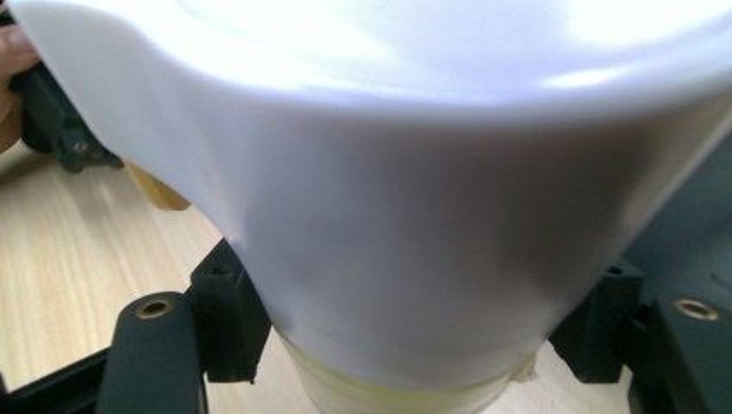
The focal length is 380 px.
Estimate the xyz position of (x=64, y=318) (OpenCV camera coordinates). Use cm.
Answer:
(-16.2, 6.0, 20.0)

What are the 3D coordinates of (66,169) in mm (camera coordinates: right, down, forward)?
(-171, -21, 213)

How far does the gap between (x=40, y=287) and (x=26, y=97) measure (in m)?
0.112

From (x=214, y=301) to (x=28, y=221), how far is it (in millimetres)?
256

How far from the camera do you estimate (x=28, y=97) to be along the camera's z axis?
0.722 feet

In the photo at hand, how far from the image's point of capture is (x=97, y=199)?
0.824 ft

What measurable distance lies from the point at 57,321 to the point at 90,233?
0.058m

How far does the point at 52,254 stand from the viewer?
8.86 inches

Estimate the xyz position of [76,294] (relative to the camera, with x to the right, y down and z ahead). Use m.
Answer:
(-0.162, 0.049, 0.209)

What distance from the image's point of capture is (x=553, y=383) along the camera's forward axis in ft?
0.539

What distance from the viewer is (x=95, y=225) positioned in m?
0.238

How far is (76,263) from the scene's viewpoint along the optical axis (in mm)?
221

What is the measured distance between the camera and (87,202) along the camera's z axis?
250 mm

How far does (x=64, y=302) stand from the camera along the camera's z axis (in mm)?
206

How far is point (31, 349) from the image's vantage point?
0.619 ft

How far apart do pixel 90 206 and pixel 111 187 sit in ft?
0.058
